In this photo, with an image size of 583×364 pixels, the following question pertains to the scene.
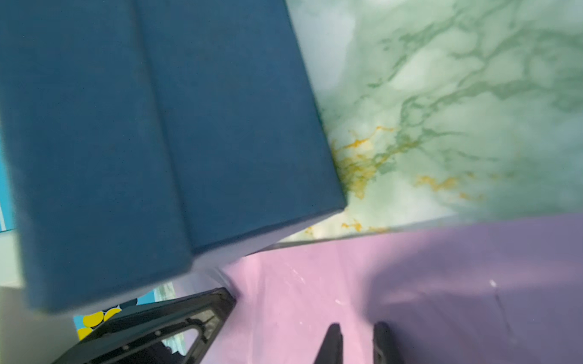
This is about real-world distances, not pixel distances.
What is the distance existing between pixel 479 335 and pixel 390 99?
0.06 metres

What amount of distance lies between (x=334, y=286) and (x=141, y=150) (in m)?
0.08

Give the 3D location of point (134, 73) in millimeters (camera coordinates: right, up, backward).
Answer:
(-34, 24, -76)

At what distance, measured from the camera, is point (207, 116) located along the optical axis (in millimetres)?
82

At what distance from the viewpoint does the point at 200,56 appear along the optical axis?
8.6 centimetres

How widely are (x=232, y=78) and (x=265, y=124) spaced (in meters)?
0.02

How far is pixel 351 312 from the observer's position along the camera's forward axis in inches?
4.15

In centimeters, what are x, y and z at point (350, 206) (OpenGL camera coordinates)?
(2.1, -0.8, -9.9)

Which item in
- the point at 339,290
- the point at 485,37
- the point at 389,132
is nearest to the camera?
the point at 485,37

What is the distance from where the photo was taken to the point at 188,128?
7.9 centimetres

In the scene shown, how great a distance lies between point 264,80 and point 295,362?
129mm

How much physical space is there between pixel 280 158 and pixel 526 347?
77 mm

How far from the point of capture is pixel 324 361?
77mm

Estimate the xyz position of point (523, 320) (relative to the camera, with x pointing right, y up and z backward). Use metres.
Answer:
(0.050, -0.029, -0.054)

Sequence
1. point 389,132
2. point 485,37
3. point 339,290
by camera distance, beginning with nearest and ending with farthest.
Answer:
point 485,37
point 389,132
point 339,290

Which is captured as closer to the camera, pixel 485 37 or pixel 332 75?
pixel 485 37

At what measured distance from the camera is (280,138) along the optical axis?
9.3cm

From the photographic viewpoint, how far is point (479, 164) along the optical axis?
5.8cm

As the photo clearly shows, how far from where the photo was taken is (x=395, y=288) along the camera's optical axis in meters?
0.09

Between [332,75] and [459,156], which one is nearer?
[459,156]

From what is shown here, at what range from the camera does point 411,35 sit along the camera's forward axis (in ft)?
0.22

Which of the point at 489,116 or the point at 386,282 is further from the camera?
the point at 386,282

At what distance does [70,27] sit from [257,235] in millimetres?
58
